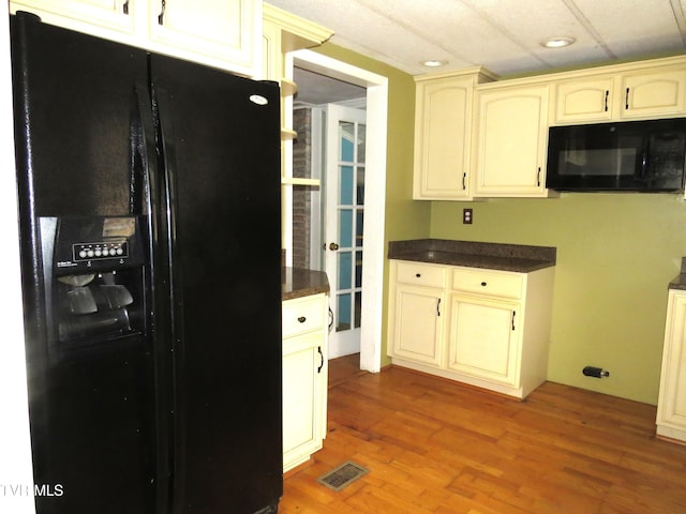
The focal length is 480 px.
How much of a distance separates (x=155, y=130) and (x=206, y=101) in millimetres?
208

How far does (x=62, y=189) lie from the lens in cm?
119

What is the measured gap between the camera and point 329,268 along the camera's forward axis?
3887mm

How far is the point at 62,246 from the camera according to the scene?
1179 mm

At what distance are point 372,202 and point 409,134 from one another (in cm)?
63

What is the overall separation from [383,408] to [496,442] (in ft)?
2.35

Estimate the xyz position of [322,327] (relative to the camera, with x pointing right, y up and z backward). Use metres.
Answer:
(-0.10, -0.33, -2.25)

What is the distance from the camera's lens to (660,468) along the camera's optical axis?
238 cm

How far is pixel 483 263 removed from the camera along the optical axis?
328cm

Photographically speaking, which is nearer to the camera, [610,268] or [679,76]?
[679,76]

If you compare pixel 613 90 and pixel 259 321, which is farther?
pixel 613 90

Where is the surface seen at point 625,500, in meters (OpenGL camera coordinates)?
(1.24, -1.07, -2.12)

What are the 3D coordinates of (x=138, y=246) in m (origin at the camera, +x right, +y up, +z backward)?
(-0.56, 0.03, -1.32)

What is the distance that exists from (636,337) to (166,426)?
3.02 m

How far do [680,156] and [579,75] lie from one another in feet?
2.53

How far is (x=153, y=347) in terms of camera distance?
137 centimetres

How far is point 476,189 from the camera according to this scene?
3.46 m

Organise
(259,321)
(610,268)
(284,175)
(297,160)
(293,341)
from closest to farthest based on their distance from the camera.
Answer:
(259,321)
(293,341)
(284,175)
(610,268)
(297,160)

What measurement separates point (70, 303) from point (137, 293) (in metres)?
0.17

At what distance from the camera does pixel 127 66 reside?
4.26 ft

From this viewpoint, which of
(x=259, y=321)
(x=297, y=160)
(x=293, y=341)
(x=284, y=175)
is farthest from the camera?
(x=297, y=160)

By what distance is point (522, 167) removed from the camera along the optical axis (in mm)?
3238

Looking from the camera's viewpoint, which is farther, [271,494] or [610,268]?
[610,268]
